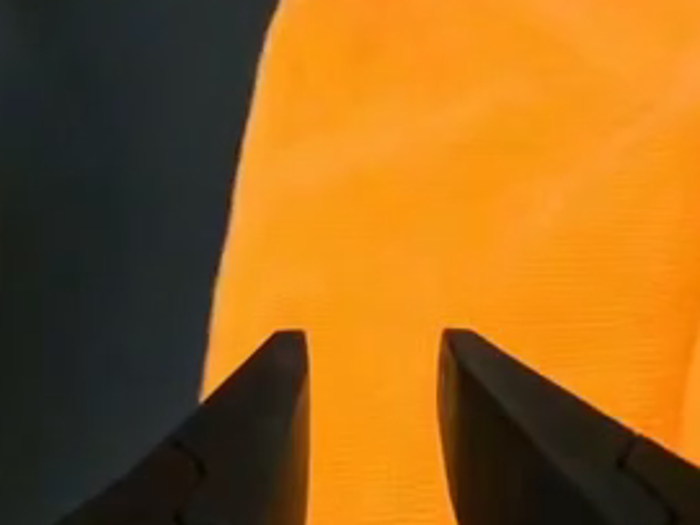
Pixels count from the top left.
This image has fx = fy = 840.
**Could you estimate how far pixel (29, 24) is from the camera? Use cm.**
32.7 cm

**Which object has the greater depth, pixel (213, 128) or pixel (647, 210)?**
pixel (213, 128)

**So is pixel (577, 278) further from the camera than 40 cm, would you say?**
no

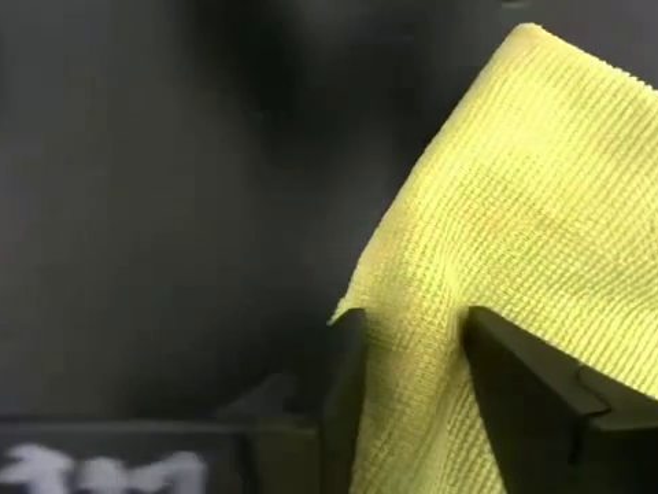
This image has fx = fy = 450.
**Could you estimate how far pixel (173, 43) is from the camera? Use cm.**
13.5 cm

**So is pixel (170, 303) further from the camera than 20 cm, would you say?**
no

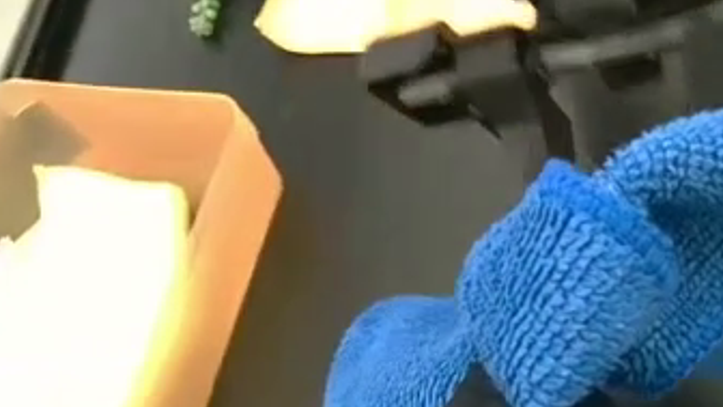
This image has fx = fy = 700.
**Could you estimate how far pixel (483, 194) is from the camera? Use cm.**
38.3 cm

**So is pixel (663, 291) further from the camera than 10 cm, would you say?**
no

